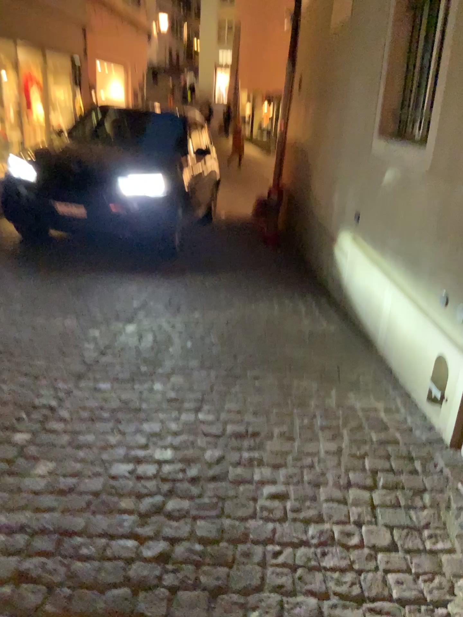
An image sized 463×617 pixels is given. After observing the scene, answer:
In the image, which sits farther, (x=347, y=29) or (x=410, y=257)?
(x=347, y=29)

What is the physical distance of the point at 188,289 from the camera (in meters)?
4.78

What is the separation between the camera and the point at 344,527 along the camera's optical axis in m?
1.77

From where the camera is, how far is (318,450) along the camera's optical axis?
2.24 metres

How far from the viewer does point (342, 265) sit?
4305 millimetres

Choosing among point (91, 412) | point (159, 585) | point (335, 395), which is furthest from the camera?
point (335, 395)

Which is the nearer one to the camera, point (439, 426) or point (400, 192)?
point (439, 426)

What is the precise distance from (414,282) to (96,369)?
1897 mm

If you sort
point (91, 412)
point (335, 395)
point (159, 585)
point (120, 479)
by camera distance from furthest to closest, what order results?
point (335, 395) → point (91, 412) → point (120, 479) → point (159, 585)

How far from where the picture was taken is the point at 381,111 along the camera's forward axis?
12.3ft

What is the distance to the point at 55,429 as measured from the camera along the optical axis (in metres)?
2.42

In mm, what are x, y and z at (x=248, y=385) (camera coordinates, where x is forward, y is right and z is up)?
(2863, 100, -472)

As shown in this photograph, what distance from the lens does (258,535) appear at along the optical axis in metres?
1.75

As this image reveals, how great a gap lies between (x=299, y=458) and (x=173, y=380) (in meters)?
0.99

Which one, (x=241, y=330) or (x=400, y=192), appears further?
(x=241, y=330)

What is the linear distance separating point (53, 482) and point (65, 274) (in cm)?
325

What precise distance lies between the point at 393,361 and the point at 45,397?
6.53 ft

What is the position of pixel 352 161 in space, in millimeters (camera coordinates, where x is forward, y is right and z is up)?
(4316, 1030, 1190)

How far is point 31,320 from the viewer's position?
375 centimetres

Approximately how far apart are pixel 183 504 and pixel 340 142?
3.78 m

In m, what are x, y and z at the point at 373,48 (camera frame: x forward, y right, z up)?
(3.93, 1.11, 1.96)

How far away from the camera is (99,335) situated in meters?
3.57

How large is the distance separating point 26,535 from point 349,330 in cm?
263
